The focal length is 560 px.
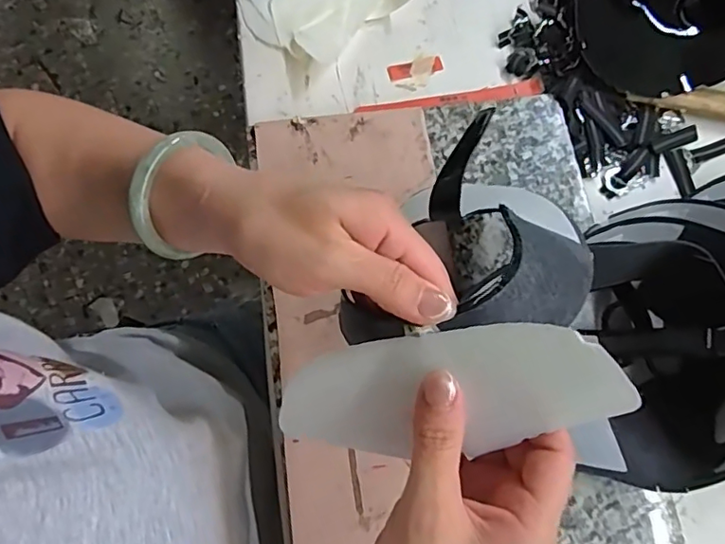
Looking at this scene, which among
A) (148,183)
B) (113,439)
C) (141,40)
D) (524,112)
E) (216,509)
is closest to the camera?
(113,439)

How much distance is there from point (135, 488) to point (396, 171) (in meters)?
0.312

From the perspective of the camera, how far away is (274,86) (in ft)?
1.707

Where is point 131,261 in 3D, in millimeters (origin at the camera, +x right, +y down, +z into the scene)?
(-494, -23, 1188)

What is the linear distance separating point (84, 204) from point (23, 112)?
0.210ft

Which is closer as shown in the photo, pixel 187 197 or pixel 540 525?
pixel 540 525

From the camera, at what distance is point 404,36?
21.15 inches

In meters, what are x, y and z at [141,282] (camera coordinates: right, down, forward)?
(-0.464, 0.023, 1.169)

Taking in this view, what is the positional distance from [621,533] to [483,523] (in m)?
0.233

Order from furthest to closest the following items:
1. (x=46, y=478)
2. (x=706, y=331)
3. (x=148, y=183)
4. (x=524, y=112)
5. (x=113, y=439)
1. (x=524, y=112)
2. (x=706, y=331)
3. (x=148, y=183)
4. (x=113, y=439)
5. (x=46, y=478)

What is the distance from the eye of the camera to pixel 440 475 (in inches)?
9.10

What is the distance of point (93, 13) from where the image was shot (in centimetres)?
136.1

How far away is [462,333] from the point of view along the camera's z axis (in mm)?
249

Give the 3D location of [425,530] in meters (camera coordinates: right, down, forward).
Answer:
(0.025, 0.102, 0.220)

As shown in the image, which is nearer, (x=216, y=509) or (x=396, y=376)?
(x=396, y=376)

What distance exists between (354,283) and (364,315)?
0.131 ft

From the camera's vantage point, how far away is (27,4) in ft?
4.558

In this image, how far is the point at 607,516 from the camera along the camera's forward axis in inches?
15.88

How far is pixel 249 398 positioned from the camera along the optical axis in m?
0.494

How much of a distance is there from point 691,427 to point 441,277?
282 millimetres

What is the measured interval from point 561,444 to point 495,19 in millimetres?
447

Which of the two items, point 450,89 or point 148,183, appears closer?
point 148,183

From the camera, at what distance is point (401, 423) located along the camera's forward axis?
0.264m
